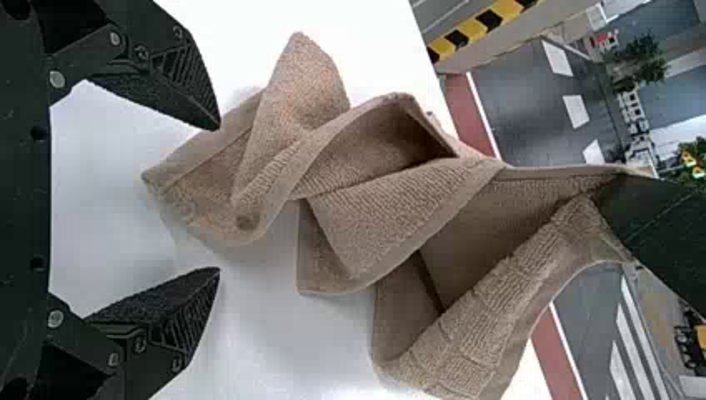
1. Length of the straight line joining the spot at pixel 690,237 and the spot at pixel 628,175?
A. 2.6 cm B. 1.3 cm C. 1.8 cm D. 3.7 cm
D
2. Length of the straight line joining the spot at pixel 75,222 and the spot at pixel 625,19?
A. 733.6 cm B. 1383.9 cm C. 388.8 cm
B
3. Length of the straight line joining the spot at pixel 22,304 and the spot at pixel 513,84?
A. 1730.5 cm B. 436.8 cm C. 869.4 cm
B
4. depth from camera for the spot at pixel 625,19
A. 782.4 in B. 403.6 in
B
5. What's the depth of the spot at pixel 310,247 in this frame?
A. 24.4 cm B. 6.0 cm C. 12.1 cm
A
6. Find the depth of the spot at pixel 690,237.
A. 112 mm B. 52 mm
A
